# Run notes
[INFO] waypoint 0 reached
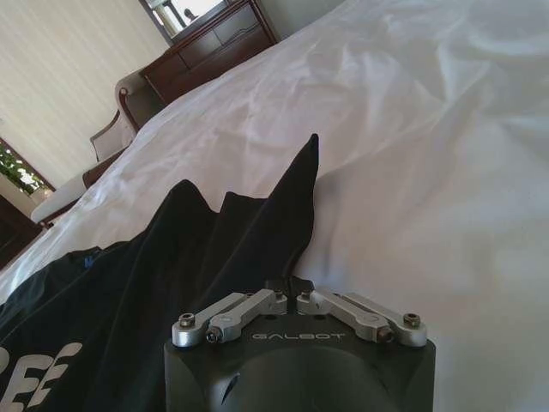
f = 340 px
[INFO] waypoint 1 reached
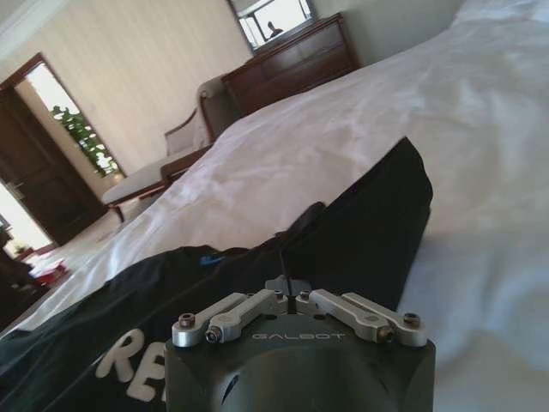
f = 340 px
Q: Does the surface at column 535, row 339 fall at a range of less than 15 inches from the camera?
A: yep
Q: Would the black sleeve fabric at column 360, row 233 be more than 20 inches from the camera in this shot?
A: nope
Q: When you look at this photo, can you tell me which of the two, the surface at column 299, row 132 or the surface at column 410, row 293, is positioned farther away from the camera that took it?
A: The surface at column 299, row 132 is the farther one.
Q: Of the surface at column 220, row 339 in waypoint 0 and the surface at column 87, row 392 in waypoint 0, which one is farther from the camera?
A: The surface at column 87, row 392 in waypoint 0, it's more distant.
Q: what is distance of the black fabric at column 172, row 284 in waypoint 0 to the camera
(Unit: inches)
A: The depth is 12.0 inches.
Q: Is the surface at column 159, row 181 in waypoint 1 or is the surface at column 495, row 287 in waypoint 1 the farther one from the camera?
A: The surface at column 159, row 181 in waypoint 1, it's more distant.
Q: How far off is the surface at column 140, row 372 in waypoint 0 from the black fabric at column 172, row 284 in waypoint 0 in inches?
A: They're about 3.0 inches apart.
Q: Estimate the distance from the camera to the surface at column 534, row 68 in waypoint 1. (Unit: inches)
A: That's 20.9 inches.
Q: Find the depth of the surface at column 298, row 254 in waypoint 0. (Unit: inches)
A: The surface at column 298, row 254 in waypoint 0 sits about 9.9 inches away.
